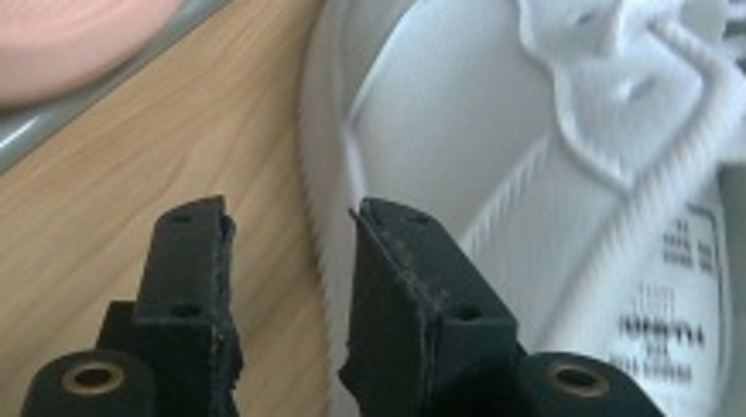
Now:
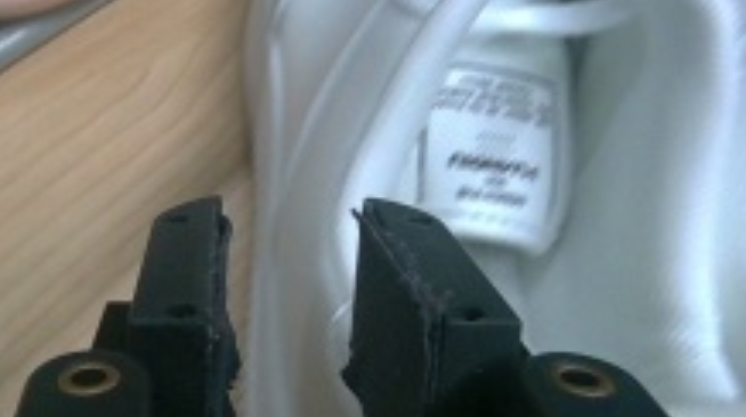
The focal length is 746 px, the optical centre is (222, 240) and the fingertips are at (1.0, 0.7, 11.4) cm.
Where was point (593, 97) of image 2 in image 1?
out of view
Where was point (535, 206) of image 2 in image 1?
[703, 380]
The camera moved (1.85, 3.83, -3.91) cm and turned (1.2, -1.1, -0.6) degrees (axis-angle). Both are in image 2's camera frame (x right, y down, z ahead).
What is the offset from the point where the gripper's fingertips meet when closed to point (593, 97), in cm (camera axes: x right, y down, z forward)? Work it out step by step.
Same point in image 1: out of view, so can't triangulate
Estimated depth ≈ 17.9 cm
Right of the camera = (x - centre x) * depth / focal length = (593 - 222) * 17.9 / 746 = 8.9 cm
Down from the camera = (y - centre y) * depth / focal length = (97 - 240) * 17.9 / 746 = -3.4 cm
Offset = (right, down, depth) - fingertips = (8.9, -3.4, 17.9) - (1.0, 0.7, 11.4) = (7.9, -4.1, 6.5) cm
Is that point where the fingertips would close? no
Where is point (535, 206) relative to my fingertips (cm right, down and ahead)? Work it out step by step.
Same point in image 1: (703, 380)
Lens distortion: small
Corrected for the turn = (703, 380) rotated by (-1.2, 1.1, 0.6) degrees = (724, 403)
Parallax in y = 403 - 206 = 197 px
Pixels from centre = 403 - 240 = 163 px
Depth = (focal length * move down - pixels from centre * move ahead) / parallax = (746 * 3.83 - 163 * (-3.91)) / 197 = (2857.18 - (-637.33)) / 197 = 3494.51 / 197 = 17.7 cm
Right of the camera = (x - centre x) * depth / focal length = (535 - 222) * 17.7 / 746 = 7.4 cm
Down from the camera = (y - centre y) * depth / focal length = (206 - 240) * 17.7 / 746 = -0.8 cm
Offset = (right, down, depth) - fingertips = (7.4, -0.8, 17.7) - (1.0, 0.7, 11.4) = (6.4, -1.5, 6.3) cm
Is that point where the fingertips would close? no
